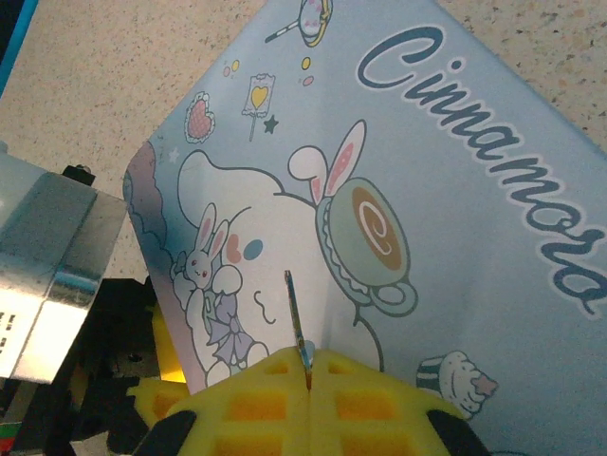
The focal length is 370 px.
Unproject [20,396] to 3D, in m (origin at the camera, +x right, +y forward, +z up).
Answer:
(-0.094, 0.122, -0.054)

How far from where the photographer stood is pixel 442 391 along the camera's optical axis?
0.081 m

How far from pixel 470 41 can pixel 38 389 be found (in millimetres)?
163

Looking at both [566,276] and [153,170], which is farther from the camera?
[153,170]

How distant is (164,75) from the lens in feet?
0.920

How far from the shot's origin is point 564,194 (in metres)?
0.074

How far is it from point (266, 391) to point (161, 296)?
0.255 ft

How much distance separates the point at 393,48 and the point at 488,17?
9.8cm

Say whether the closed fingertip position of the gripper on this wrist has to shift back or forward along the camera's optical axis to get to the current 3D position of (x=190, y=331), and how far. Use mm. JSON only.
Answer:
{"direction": "forward", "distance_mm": 32}

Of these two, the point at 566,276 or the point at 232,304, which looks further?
the point at 232,304

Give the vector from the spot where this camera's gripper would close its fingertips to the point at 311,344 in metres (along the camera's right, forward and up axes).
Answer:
(0.000, 0.006, 0.005)

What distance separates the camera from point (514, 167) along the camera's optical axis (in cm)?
7.9

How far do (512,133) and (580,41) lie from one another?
104mm

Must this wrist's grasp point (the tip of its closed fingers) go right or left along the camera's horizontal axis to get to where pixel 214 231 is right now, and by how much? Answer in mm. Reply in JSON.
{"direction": "left", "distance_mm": 32}

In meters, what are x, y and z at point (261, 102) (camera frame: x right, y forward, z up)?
(-0.014, 0.121, 0.042)

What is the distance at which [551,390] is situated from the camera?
71 mm

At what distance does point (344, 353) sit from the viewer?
0.095 metres

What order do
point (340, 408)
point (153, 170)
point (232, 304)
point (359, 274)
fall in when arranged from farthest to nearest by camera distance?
point (153, 170) > point (232, 304) > point (359, 274) > point (340, 408)

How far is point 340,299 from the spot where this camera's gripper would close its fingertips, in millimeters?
19

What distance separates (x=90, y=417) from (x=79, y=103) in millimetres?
320

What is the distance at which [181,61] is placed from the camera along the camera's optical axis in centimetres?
27.2

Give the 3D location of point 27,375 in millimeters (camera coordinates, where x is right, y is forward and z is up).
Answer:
(-80, 106, -41)

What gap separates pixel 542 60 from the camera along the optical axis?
0.492 ft

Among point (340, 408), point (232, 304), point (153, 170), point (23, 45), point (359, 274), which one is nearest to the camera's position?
point (340, 408)

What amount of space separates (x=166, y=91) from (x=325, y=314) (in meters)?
0.244

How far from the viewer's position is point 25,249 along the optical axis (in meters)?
0.087
